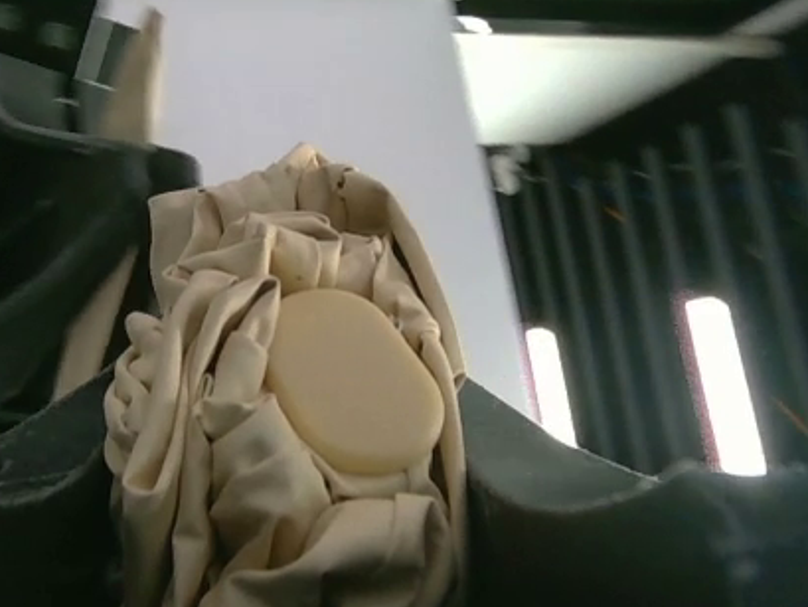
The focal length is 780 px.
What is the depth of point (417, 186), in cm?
102.7
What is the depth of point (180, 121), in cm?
95.0
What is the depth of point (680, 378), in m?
2.162
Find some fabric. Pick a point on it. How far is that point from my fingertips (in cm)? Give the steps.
Where the fingertips would meet: pixel (283, 324), depth ≈ 14.9 cm
Fabric: pixel (285, 574), depth ≈ 7.2 cm
Forward = object depth - fingertip depth = 7.2 - 14.9 = -7.7 cm
Right of the fingertips ≈ 0.1 cm
Down from the fingertips ≈ 1.3 cm
Total distance = sqrt(forward^2 + right^2 + down^2) = sqrt((-7.7)^2 + 0.1^2 + 1.3^2) = 7.8 cm
